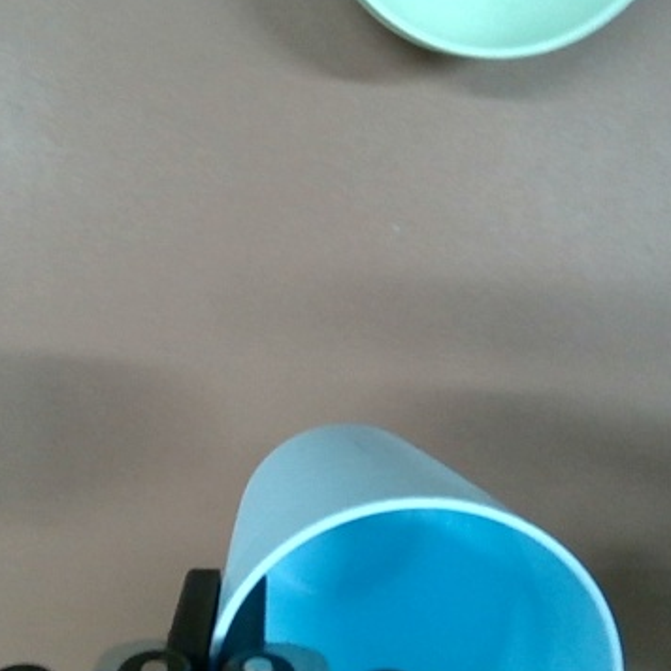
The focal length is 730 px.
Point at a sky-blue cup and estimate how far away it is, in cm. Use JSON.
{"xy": [396, 564], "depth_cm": 22.3}
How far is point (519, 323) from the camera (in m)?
0.337
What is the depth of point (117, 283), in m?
0.320
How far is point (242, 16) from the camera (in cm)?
30.1
